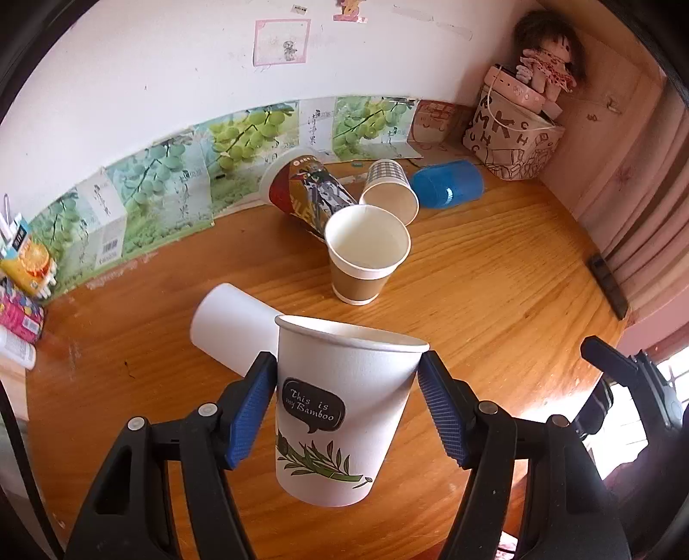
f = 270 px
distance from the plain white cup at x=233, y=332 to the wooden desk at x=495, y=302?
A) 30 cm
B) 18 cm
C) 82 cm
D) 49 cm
A
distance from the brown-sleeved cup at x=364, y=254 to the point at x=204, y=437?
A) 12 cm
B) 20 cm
B
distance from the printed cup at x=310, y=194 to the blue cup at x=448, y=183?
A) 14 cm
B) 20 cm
B
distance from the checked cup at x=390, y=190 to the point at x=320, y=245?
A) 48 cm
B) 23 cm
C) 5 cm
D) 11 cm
D
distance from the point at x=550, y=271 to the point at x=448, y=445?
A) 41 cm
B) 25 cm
A
